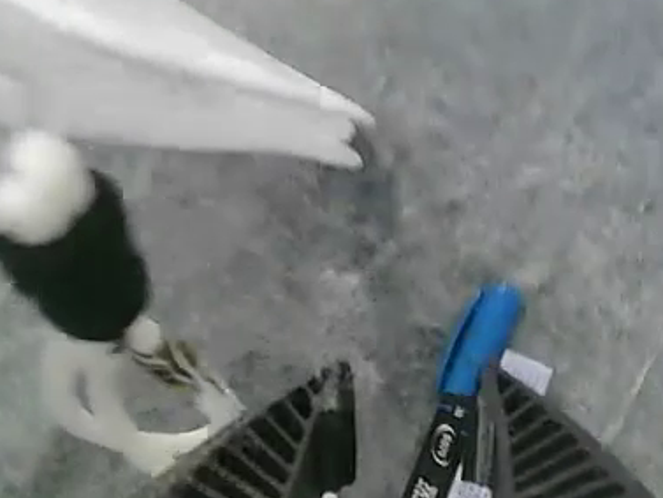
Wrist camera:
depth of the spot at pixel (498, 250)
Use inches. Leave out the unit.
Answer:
10.5
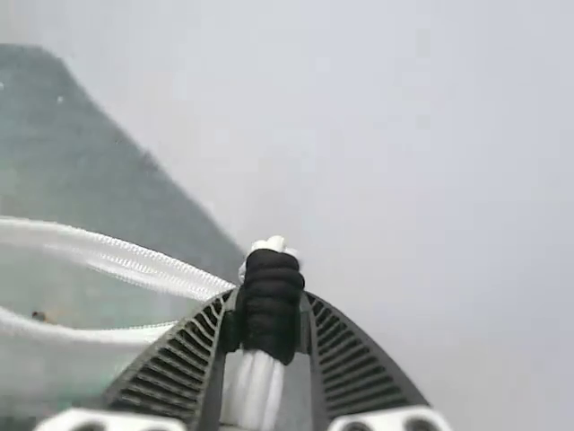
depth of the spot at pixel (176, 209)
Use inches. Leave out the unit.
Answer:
20.2
